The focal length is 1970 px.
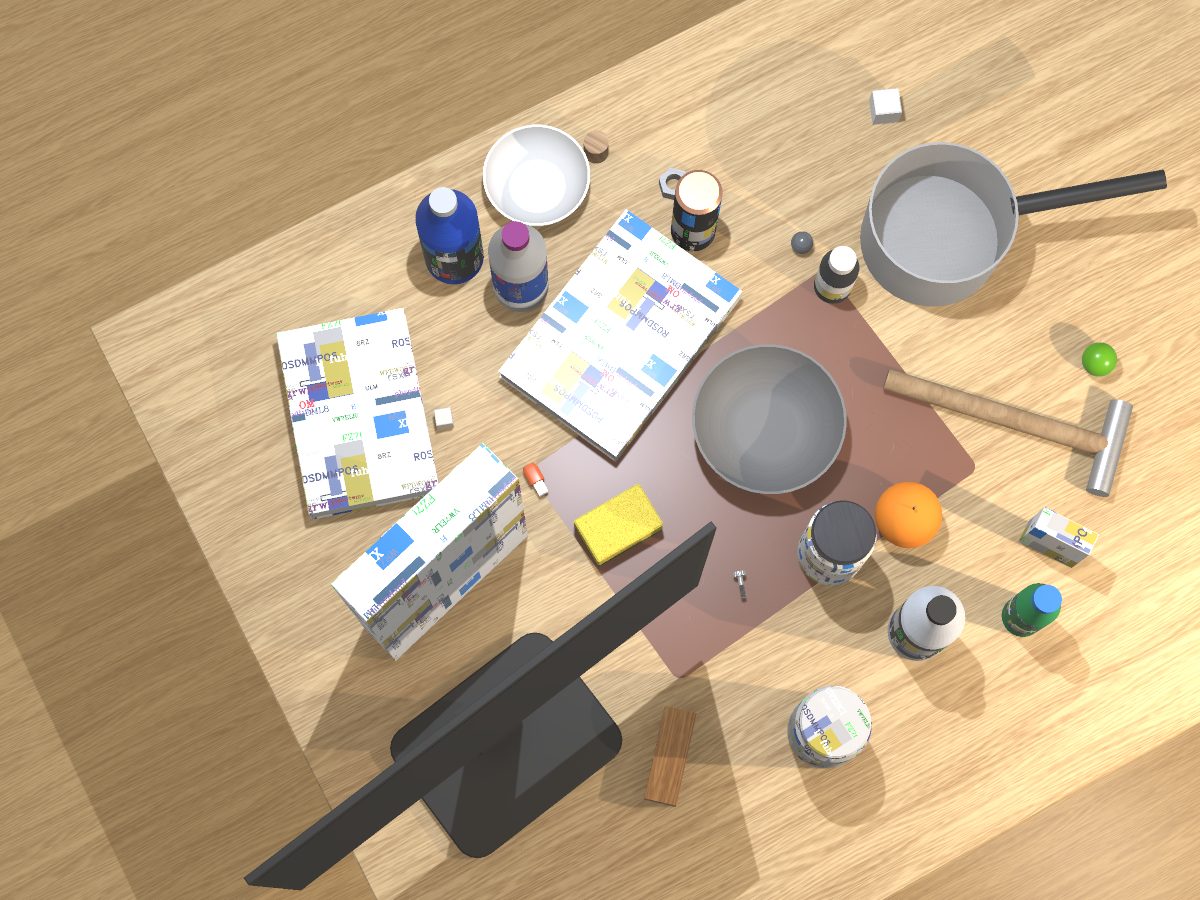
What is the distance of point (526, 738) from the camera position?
7.169 ft

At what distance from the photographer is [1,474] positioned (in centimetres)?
310.4

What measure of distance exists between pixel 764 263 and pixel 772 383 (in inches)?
5.88

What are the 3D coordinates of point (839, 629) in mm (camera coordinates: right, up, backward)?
(270, -203, -2225)

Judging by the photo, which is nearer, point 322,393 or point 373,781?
point 373,781

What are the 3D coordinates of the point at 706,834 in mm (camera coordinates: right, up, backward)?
(117, -423, -2172)

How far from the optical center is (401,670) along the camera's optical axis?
87.08 inches

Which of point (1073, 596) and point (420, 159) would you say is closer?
point (1073, 596)

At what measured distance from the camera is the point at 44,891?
2956 millimetres

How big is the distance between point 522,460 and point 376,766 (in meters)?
0.38

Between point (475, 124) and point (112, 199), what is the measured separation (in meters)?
0.60

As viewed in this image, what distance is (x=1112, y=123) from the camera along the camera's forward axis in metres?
2.37

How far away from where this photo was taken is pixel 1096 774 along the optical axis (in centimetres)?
218.9

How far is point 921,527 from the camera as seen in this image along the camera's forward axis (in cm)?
218.8

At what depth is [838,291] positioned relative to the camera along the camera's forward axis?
89.31 inches

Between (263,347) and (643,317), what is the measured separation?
0.44m

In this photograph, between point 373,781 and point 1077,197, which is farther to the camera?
point 1077,197
